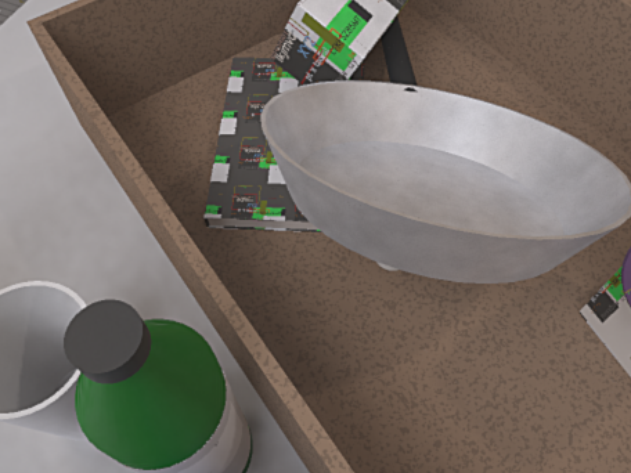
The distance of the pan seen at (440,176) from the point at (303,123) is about 11.0cm.
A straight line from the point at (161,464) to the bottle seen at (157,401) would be 4.4cm long.
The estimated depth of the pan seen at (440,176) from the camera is 43.5cm.
